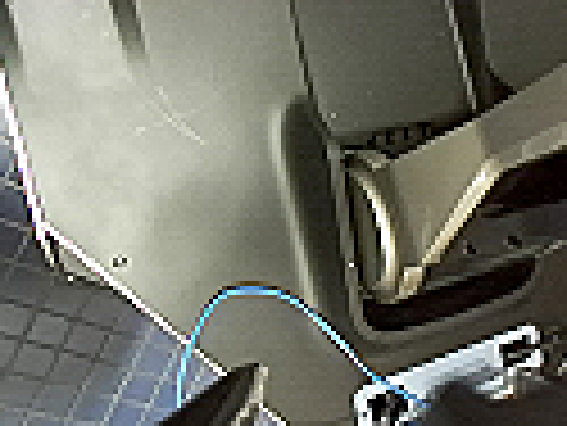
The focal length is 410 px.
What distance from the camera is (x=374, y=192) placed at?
294mm

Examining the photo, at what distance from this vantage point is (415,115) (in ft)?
1.33

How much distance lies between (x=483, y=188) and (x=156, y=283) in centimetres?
25.0

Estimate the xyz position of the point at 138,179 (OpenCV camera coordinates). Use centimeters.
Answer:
(-11.2, -2.6, 32.8)

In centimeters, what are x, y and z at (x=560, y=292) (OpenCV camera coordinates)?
(30.8, 8.8, 42.7)

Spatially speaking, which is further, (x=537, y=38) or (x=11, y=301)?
(x=11, y=301)

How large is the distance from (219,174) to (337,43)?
0.17 metres

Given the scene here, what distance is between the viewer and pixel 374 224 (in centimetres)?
30.2

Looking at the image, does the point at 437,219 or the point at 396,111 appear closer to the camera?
the point at 437,219

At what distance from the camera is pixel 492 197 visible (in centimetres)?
23.7

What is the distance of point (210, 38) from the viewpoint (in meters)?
0.34

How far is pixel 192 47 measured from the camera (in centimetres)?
33.2

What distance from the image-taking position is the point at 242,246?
346 millimetres

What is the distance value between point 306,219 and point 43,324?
1.631ft

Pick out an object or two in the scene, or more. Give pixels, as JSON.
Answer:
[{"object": "thin blue cable", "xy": [251, 292]}]

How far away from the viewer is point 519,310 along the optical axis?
16.28 inches

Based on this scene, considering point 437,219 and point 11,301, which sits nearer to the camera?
point 437,219

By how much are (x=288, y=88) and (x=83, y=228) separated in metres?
0.20
